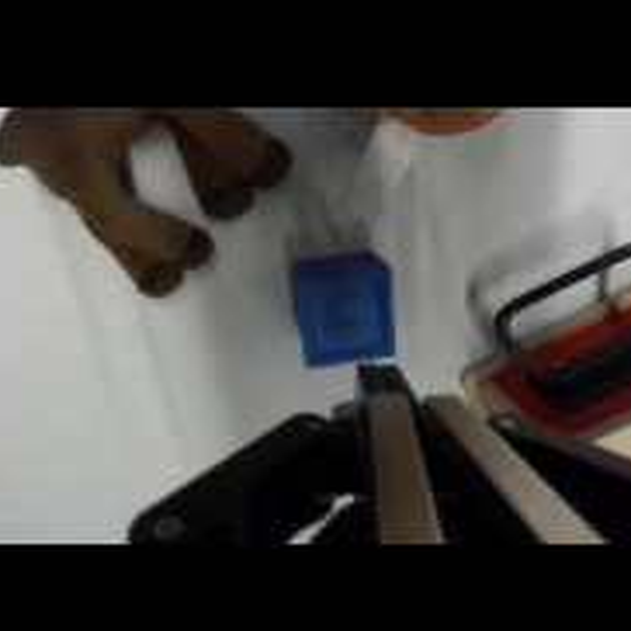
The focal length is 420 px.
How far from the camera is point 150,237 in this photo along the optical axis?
240mm

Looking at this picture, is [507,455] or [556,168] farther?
[556,168]

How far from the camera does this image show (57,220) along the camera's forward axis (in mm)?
264

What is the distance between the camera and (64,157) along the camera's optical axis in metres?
0.213

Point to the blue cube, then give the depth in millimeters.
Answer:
(341, 310), 249 millimeters

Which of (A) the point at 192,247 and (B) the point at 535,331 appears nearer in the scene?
(A) the point at 192,247

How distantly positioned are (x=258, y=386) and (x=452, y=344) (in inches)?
5.84

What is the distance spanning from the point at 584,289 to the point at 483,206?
4.01 inches

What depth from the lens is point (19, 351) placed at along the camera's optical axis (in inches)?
11.28

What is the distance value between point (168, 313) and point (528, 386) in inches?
9.89

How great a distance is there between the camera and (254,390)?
1.024 feet

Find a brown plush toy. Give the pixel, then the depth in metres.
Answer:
(98, 178), 0.219 metres

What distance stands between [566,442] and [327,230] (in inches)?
8.23

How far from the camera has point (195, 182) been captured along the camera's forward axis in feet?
0.812

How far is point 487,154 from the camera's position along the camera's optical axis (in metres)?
0.278

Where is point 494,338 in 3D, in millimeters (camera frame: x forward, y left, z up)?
(318, -133, -17)

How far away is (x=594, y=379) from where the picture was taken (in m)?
0.264

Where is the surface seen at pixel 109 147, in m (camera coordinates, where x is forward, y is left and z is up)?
(0.221, 0.109, 0.089)

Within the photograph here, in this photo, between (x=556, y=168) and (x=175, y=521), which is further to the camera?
(x=556, y=168)

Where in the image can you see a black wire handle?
(591,310)
